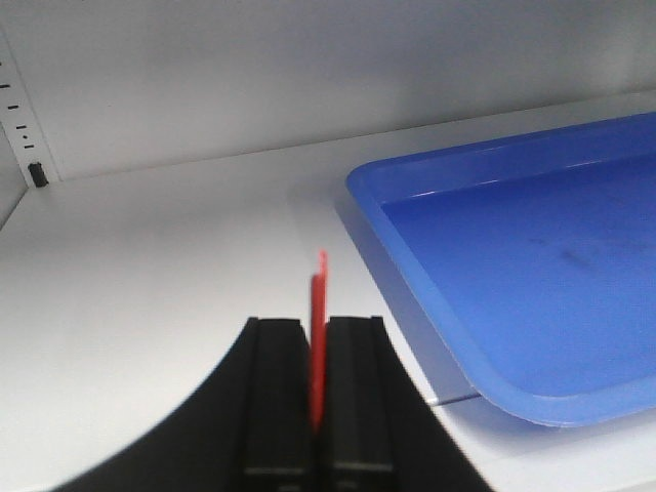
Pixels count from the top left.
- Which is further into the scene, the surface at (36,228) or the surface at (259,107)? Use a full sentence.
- Of the surface at (36,228) and the surface at (259,107), the more remote from the camera is the surface at (259,107).
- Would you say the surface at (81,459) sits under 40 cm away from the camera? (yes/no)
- Yes.
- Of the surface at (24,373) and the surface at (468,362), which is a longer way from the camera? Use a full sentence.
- When the surface at (24,373) and the surface at (468,362) are compared by camera distance, the farther is the surface at (24,373).
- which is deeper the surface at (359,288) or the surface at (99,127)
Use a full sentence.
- Seen from the camera, of the surface at (359,288) and the surface at (99,127) the further one is the surface at (99,127).
